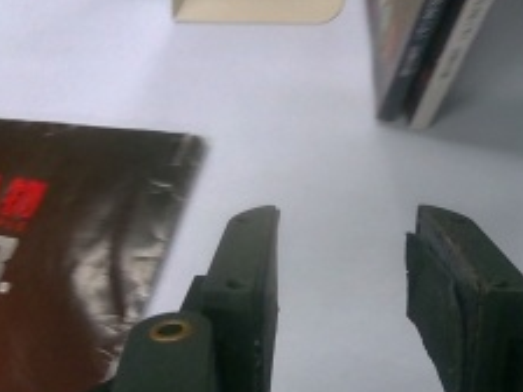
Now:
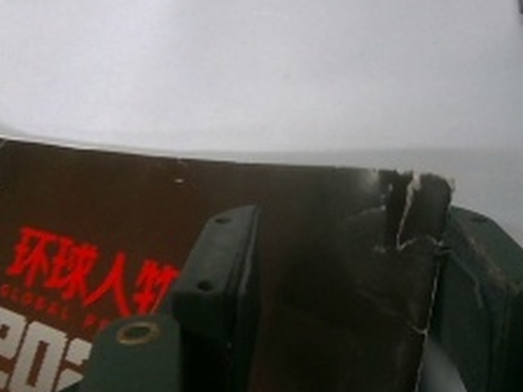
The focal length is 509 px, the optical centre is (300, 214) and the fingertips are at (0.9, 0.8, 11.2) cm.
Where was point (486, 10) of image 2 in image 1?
[356, 113]
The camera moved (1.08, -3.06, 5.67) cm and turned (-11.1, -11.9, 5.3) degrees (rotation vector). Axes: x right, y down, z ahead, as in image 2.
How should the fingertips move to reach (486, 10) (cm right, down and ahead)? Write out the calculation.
Same point in image 1: (356, 113)
Lens distortion: small
Corrected for the turn = (356, 113) rotated by (11.1, 11.9, -5.3) degrees = (459, -13)
Parallax in x = 459 - 486 = -27 px
Pixels from centre = 459 - 300 = 159 px
Depth = (focal length · move right - pixels from centre · move ahead) / parallax = (509 · 1.08 - 159 · 5.67) / (-27) = (549.72 - 901.53) / (-27) = -351.81 / (-27) = 13.0 cm
Right of the camera = (x - centre x) · depth / focal length = (486 - 300) · 13.0 / 509 = 4.8 cm
Down from the camera = (y - centre y) · depth / focal length = (10 - 214) · 13.0 / 509 = -5.2 cm
From the fingertips = (right, down, depth) - fingertips = (4.8, -5.2, 13.0) - (0.9, 0.8, 11.2) = (3.9, -6.0, 1.8) cm
Would closing now pinch that exact spot? no
